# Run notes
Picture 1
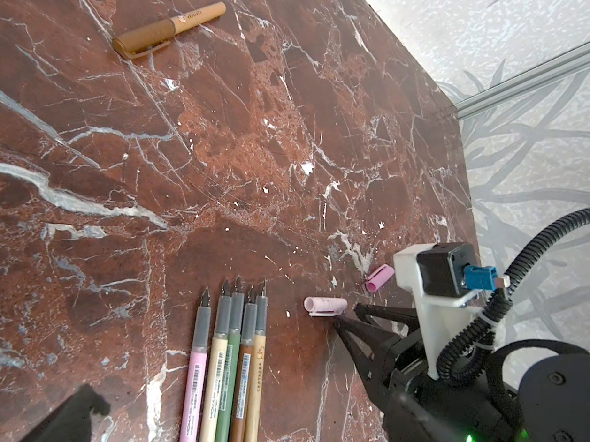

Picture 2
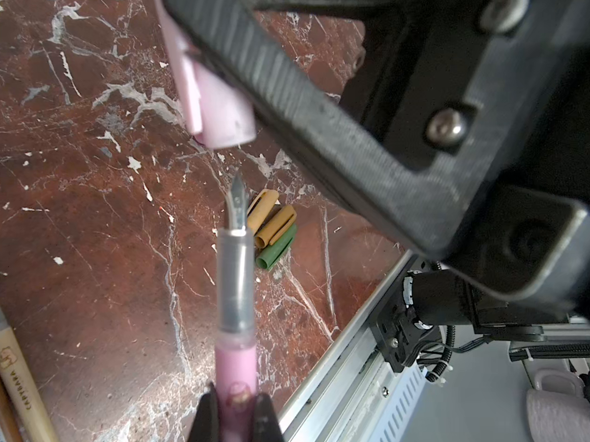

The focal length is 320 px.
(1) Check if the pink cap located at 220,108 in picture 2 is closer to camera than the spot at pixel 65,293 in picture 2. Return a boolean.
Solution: true
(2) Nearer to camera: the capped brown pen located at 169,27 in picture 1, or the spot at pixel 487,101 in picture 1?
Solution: the capped brown pen located at 169,27 in picture 1
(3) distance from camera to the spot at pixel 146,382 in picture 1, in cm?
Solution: 19.2 cm
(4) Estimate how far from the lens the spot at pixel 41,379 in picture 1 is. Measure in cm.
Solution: 15.0 cm
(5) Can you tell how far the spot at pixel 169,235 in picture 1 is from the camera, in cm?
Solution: 22.7 cm
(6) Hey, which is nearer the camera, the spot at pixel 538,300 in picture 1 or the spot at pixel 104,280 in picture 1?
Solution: the spot at pixel 104,280 in picture 1
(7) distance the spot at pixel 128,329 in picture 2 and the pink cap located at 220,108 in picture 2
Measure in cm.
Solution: 17.5 cm
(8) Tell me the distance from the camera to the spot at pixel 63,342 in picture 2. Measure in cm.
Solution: 15.9 cm
